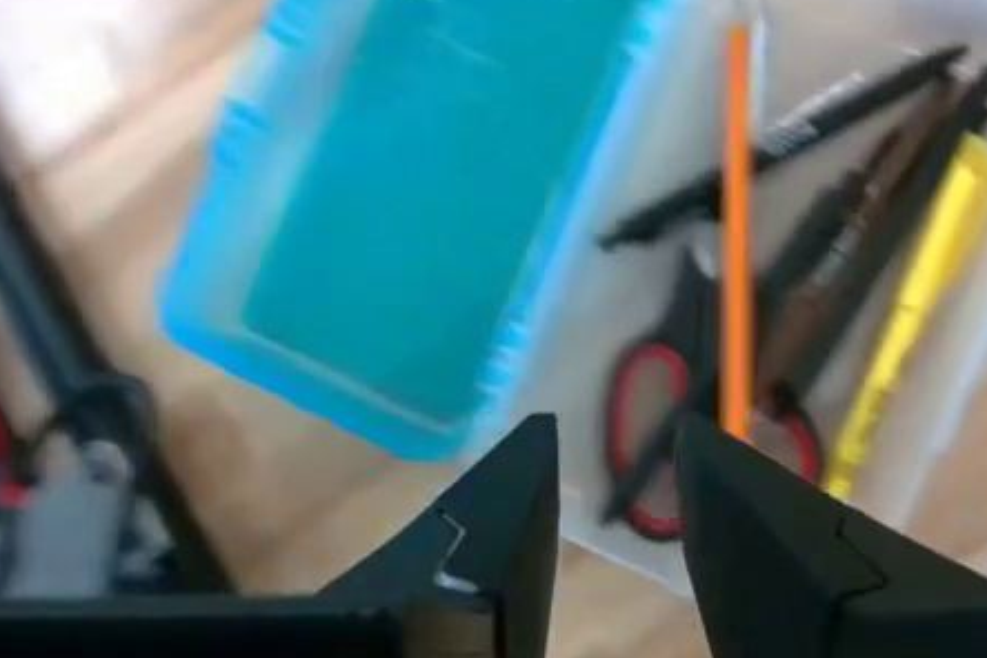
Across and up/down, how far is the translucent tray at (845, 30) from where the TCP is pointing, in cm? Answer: right: 9.8 and up: 6.7
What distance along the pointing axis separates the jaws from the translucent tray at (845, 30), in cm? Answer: 19.0
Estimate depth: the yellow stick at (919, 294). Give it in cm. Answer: 24.9
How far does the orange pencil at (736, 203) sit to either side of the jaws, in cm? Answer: right: 5.6
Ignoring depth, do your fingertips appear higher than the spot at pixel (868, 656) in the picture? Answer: yes
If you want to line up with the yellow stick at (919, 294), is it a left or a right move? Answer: right
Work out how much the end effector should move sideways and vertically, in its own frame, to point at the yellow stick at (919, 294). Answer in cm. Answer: right: 11.7 and down: 2.0
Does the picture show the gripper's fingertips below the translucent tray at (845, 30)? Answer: yes
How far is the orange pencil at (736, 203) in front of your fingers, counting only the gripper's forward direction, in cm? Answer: 16.3
